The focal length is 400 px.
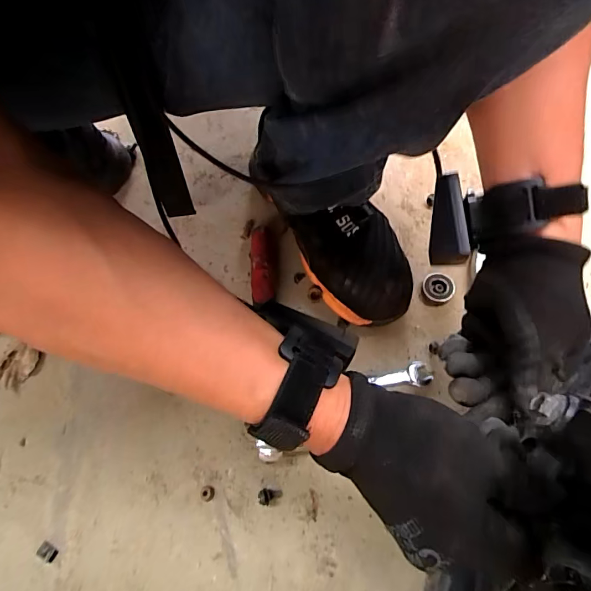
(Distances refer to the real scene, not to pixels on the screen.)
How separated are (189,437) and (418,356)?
24.5cm

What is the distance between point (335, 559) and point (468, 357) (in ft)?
0.690

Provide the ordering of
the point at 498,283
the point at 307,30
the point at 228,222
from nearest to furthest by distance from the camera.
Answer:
the point at 307,30
the point at 498,283
the point at 228,222

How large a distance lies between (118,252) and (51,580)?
33.9 cm

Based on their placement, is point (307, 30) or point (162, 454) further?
point (162, 454)

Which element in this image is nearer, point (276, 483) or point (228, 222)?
point (276, 483)

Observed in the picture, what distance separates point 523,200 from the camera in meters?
0.269

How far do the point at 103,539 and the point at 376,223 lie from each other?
393 mm

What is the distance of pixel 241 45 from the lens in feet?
0.799

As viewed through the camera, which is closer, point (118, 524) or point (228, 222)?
point (118, 524)

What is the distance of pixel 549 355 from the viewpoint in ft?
0.871

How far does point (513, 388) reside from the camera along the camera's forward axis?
0.286 meters

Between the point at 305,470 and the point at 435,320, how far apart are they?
0.677 feet

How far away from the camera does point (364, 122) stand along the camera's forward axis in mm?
209

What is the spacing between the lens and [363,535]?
0.352 metres

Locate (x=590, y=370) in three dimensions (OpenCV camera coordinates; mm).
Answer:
(231, 59, 314)

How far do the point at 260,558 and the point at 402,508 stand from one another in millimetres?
210

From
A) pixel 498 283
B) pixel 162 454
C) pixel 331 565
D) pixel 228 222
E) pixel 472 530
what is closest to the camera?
pixel 472 530

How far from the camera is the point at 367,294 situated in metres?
0.390

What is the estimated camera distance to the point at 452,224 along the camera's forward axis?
1.008 feet

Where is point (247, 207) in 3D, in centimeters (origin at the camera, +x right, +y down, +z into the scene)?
(-6.0, -11.0, 50.2)

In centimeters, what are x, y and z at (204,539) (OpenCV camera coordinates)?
(-8.1, 21.8, 35.8)

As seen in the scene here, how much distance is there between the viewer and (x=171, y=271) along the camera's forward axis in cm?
19.6
